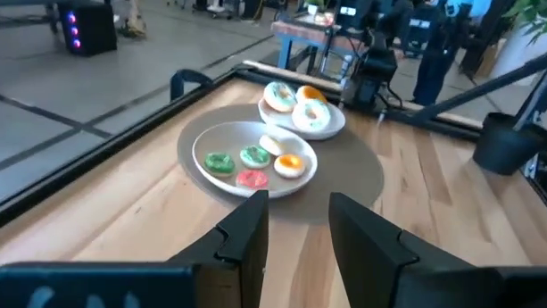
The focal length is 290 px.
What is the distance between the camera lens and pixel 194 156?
0.433 metres

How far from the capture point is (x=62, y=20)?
3034 millimetres

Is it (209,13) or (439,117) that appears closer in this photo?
(439,117)

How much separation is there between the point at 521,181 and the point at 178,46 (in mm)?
4198

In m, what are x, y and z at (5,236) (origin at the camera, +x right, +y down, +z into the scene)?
(-0.294, 0.090, 0.320)

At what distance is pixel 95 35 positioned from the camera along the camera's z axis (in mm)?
3243

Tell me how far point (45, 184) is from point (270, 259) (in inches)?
11.89

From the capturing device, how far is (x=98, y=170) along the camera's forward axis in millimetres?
428

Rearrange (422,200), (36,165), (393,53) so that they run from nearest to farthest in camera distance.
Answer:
(422,200) < (393,53) < (36,165)

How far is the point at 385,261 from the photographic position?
0.064 meters

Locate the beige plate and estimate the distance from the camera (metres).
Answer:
(205,139), 0.486 metres

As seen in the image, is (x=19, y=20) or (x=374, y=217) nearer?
(x=374, y=217)

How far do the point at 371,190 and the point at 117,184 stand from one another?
1.293 feet

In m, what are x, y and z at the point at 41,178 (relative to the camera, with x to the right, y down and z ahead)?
(-0.300, 0.031, 0.375)

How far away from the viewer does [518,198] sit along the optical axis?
0.535m

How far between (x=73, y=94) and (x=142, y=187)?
2678 millimetres

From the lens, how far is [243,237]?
0.068 meters

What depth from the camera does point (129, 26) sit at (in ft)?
12.861
